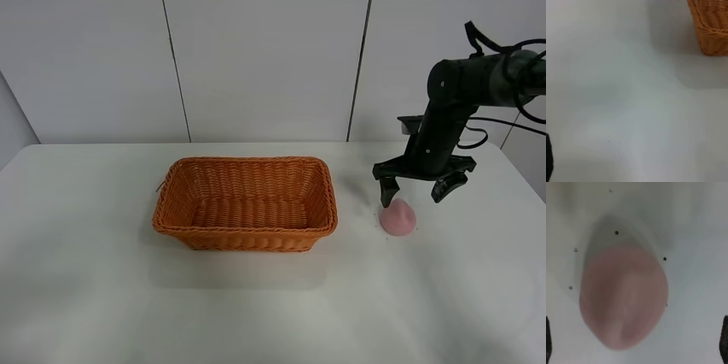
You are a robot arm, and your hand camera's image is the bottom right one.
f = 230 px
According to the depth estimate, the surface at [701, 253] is 0.18 metres from the camera.
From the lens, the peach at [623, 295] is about 0.17 metres away.
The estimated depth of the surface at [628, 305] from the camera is 0.17 metres.
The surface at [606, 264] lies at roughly 0.17 metres from the camera.
